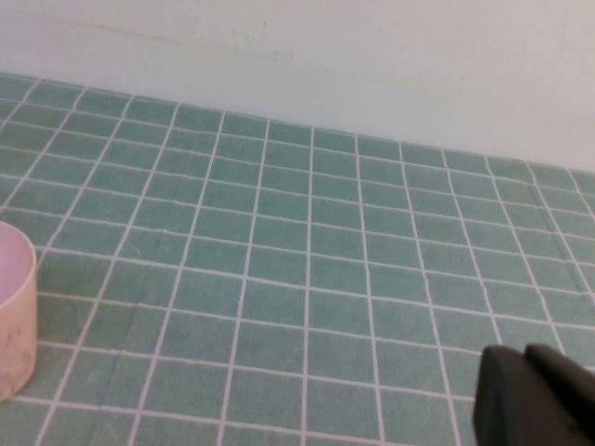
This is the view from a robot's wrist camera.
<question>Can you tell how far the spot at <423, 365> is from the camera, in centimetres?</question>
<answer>40.7</answer>
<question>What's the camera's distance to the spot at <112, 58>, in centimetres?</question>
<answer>59.9</answer>
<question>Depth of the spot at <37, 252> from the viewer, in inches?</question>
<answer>16.5</answer>
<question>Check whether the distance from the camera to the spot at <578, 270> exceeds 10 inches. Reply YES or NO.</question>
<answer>YES.</answer>
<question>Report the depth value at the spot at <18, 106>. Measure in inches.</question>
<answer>22.2</answer>
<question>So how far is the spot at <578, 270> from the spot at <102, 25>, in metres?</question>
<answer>0.524</answer>
